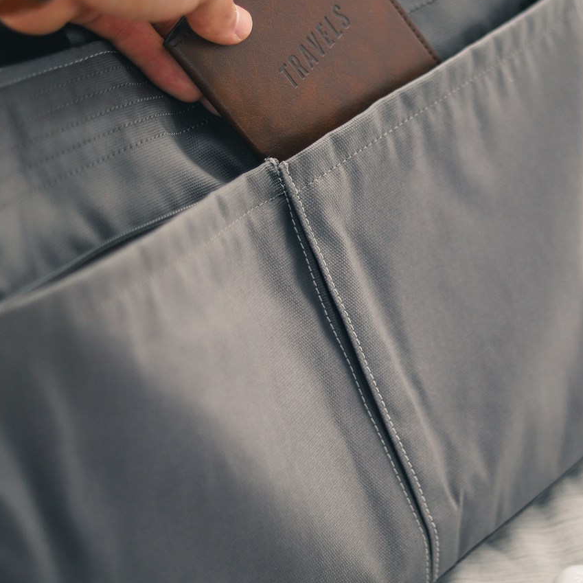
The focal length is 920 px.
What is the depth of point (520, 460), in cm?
48.8
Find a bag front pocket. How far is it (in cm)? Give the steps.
Location: (500, 258)
Edges: (457, 558), (526, 10)
Size in the image = √((526 − 457)² + (558 − 10)²) = 552 px
Real size ≈ 28.6 cm
Depth = focal length × real size / size in the image = 920 × 28.6 / 552 = 47.7 cm
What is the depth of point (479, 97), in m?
0.473
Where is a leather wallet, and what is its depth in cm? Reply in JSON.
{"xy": [303, 33], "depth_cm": 42.6}
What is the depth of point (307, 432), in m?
0.409
